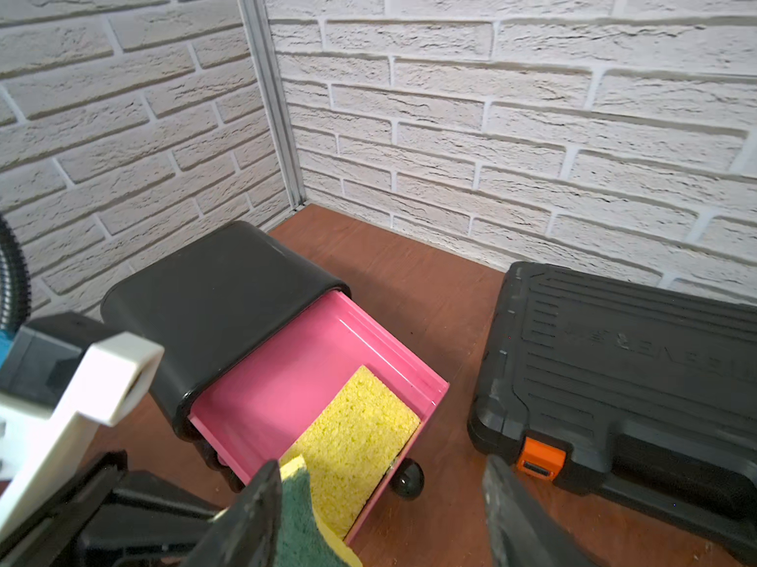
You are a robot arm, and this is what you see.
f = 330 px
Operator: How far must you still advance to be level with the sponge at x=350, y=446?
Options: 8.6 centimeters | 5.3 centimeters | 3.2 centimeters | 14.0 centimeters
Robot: 14.0 centimeters
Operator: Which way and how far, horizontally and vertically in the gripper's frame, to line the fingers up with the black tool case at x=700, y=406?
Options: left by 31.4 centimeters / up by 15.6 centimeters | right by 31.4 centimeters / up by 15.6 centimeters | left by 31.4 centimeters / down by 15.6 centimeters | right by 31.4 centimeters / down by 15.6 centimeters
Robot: right by 31.4 centimeters / down by 15.6 centimeters
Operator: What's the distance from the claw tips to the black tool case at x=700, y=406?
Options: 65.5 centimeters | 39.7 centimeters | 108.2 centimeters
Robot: 39.7 centimeters
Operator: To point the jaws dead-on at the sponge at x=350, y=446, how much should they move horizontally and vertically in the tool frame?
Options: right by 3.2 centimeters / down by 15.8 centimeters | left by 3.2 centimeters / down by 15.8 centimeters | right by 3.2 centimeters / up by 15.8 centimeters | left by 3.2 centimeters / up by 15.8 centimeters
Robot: left by 3.2 centimeters / down by 15.8 centimeters
